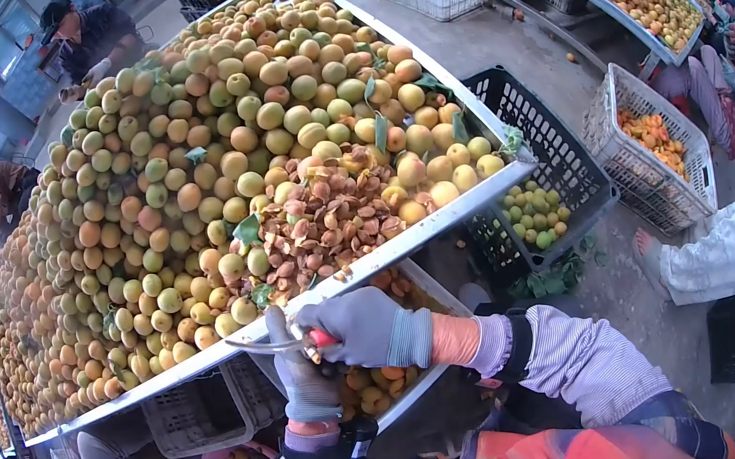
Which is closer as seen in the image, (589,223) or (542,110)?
(589,223)

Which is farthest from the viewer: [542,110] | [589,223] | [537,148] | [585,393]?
[537,148]

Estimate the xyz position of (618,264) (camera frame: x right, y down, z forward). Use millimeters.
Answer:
(891, 118, 770)

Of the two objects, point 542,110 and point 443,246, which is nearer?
point 542,110

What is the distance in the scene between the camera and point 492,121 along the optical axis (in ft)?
1.32

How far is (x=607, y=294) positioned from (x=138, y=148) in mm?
1281

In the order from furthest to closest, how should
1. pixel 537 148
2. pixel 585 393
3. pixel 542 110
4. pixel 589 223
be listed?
pixel 537 148 → pixel 542 110 → pixel 589 223 → pixel 585 393

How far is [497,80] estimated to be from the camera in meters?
0.70

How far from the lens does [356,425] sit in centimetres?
29.0

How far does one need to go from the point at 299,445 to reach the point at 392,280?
421 mm

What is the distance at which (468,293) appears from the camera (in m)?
0.74

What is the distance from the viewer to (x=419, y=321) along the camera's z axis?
0.27 metres

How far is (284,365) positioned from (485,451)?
0.30 metres

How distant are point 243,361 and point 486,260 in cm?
69.3

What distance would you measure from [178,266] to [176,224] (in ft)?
0.25

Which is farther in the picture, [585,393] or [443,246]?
[443,246]

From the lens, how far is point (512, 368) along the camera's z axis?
242 millimetres

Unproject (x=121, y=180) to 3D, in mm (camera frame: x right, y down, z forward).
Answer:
(-433, -91, 389)

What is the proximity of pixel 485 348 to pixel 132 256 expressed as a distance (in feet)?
1.79

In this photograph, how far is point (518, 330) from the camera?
253 millimetres

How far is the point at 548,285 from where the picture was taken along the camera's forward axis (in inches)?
29.88

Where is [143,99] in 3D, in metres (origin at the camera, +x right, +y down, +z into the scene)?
(-0.386, -0.231, 0.371)

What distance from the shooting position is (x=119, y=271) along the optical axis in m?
0.40
